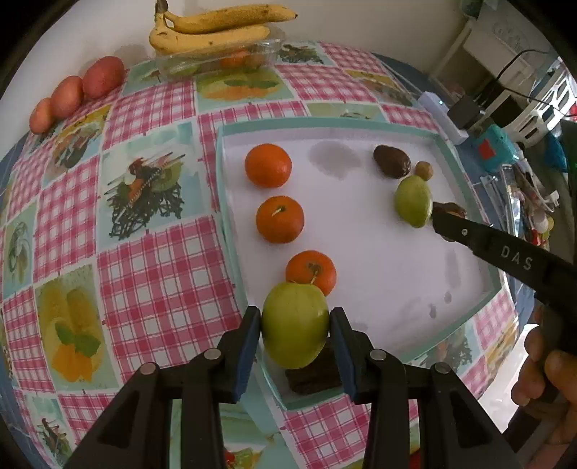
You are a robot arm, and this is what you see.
Input: am i right that the green apple located at (295, 325) is further from camera than the pink checked tablecloth located at (158, 274)
Return a boolean.
Output: False
Input: distance between the white tray located at (466, 318) and the pink checked tablecloth located at (158, 274), in cm?
Output: Roughly 31.4 cm.
Input: Which is further off, the spot at pixel (356, 68) or the dark brown fruit located at (314, 374)?
Output: The spot at pixel (356, 68).
Input: Which is the more faraway one, the spot at pixel (351, 135) or the spot at pixel (281, 444)?
Output: The spot at pixel (351, 135).
